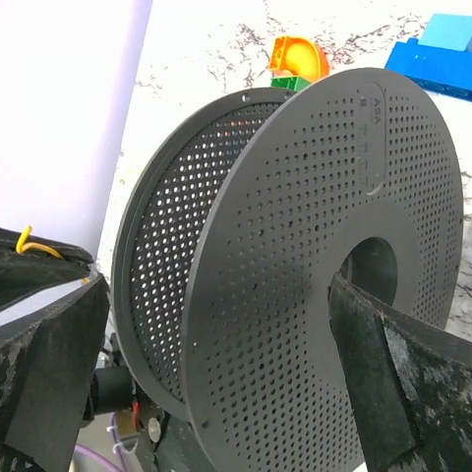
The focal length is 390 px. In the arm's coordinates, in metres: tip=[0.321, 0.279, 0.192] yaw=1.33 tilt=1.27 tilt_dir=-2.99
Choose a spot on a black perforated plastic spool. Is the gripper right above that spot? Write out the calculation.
Black perforated plastic spool: at (177, 187)
Spot straight below the gripper: (426, 300)
Error right in the picture: about -0.027 m
Error up in the picture: about 0.049 m
Picture right, in the arm's axes = (cos(yaw), sin(yaw)) = (cos(1.33), sin(1.33)) = (0.238, 0.971)
Picture up, in the arm's axes = (-sin(yaw), cos(yaw)) = (-0.971, 0.238)
Move = error right * picture right + error up * picture up = -0.027 * (0.238, 0.971) + 0.049 * (-0.971, 0.238) = (-0.054, -0.015) m
New position = tip + move = (0.321, 0.279) + (-0.054, -0.015) = (0.267, 0.264) m
Distance to move = sqrt((-0.054)^2 + (-0.015)^2) = 0.056 m
Lined up (within 0.02 m)? 0.056 >= 0.02, so no
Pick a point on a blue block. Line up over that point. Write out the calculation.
Blue block: at (468, 76)
Spot straight below the gripper: (426, 300)
Error right in the picture: about 0.056 m
Error up in the picture: about 0.124 m
Picture right, in the arm's axes = (cos(yaw), sin(yaw)) = (cos(1.33), sin(1.33)) = (0.238, 0.971)
Picture up, in the arm's axes = (-sin(yaw), cos(yaw)) = (-0.971, 0.238)
Move = error right * picture right + error up * picture up = 0.056 * (0.238, 0.971) + 0.124 * (-0.971, 0.238) = (-0.107, 0.084) m
New position = tip + move = (0.321, 0.279) + (-0.107, 0.084) = (0.214, 0.363) m
Distance to move = sqrt((-0.107)^2 + 0.084^2) = 0.136 m
Lined up already (within 0.02 m)? 0.136 >= 0.02, so no
